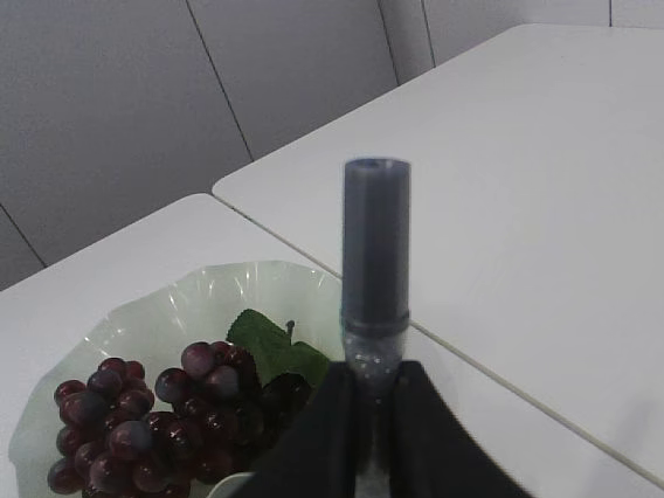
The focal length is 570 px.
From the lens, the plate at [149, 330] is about 43.9 centimeters away.
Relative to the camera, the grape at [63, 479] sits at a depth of 29.8 centimeters.
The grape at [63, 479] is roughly 1.5 centimeters across.
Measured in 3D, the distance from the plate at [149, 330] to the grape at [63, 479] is 15.4 centimeters.
